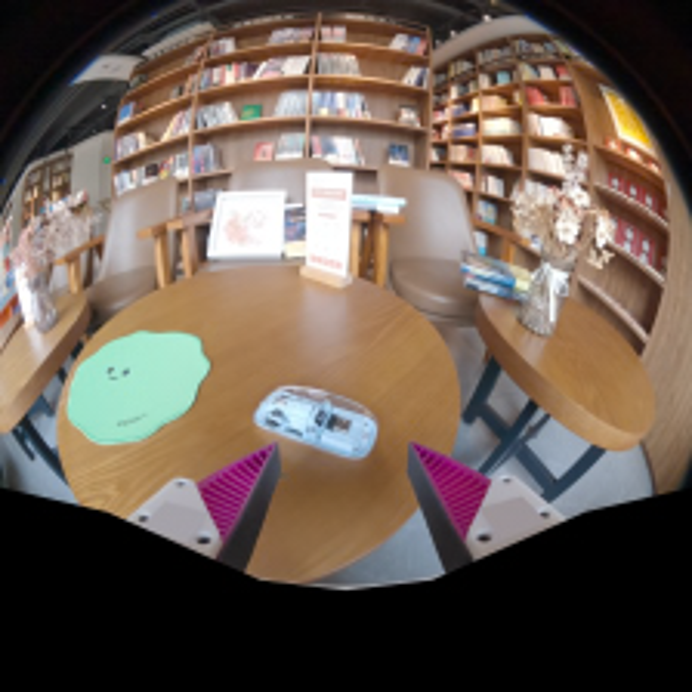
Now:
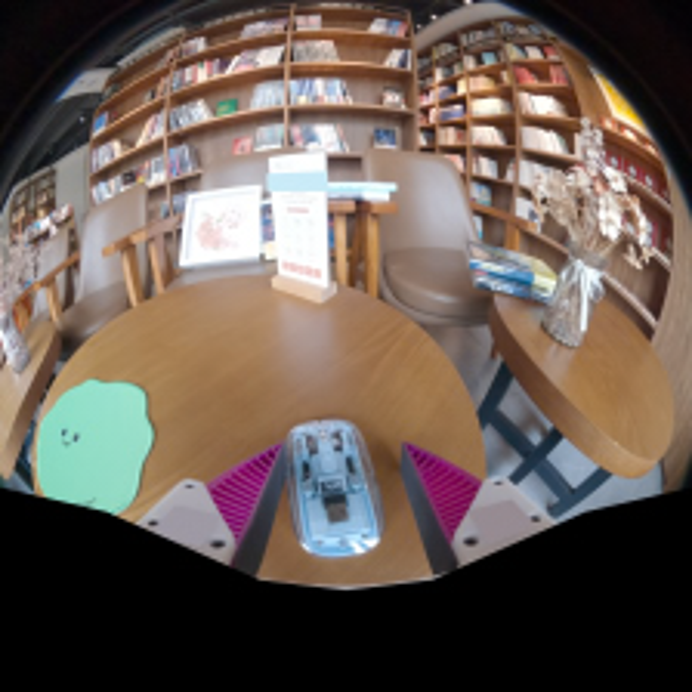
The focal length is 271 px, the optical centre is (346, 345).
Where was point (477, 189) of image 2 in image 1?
[483, 207]
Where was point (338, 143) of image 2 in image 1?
[354, 156]
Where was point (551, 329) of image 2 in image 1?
[525, 320]
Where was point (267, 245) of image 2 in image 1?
[288, 245]
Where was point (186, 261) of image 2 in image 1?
[214, 252]
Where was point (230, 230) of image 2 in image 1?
[255, 229]
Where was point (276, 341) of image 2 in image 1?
[307, 310]
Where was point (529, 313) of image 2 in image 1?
[511, 311]
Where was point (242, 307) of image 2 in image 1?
[277, 287]
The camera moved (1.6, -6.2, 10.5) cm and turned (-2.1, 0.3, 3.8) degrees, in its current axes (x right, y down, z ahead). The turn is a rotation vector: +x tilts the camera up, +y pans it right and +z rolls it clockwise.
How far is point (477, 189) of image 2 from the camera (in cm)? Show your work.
In image 1: (483, 207)
Lens distortion: too large to triangulate
Estimated depth ≈ 230.0 cm
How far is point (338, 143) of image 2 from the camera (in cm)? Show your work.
In image 1: (354, 156)
Lens distortion: too large to triangulate
Estimated depth ≈ 141.8 cm
